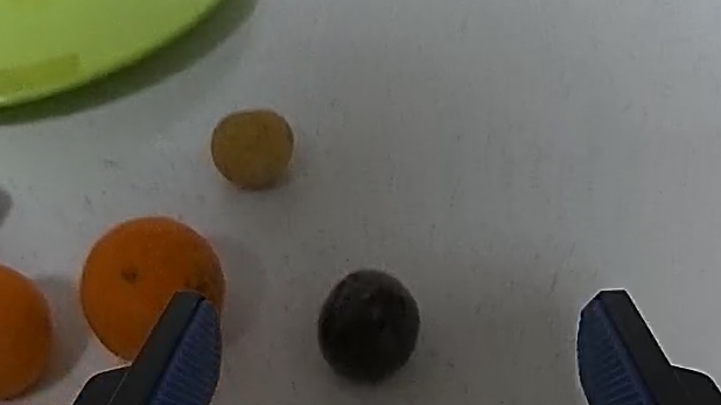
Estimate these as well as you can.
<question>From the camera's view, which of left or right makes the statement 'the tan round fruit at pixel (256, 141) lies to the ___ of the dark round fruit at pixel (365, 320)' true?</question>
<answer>left</answer>
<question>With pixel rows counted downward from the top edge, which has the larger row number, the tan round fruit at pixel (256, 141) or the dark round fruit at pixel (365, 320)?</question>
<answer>the dark round fruit</answer>
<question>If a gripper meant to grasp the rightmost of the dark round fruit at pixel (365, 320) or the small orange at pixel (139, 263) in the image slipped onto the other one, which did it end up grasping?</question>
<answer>the small orange</answer>
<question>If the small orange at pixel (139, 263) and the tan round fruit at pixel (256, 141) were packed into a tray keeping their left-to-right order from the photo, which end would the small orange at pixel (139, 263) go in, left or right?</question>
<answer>left</answer>
